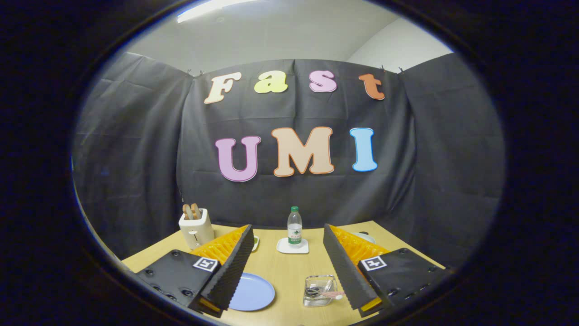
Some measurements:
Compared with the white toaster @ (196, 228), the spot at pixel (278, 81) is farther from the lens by 349 millimetres.
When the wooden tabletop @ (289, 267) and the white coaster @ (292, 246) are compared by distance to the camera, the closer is the wooden tabletop.
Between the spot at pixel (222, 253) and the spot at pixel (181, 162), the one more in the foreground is the spot at pixel (222, 253).
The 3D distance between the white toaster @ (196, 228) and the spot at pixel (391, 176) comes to 1083 millimetres.
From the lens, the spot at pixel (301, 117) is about 819 millimetres away.
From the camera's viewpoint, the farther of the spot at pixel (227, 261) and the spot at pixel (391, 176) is the spot at pixel (391, 176).
